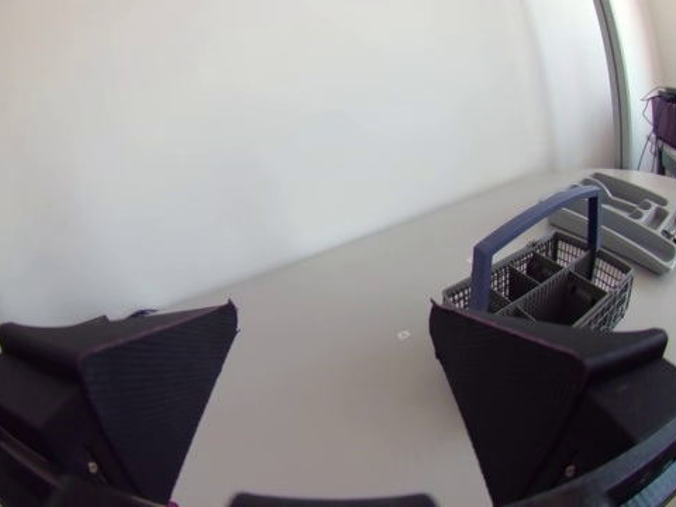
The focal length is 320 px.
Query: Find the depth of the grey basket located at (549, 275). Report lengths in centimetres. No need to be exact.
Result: Roughly 36 cm.
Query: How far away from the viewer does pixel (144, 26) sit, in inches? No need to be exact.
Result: Roughly 19 in.
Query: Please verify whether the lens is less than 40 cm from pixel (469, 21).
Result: Nope.
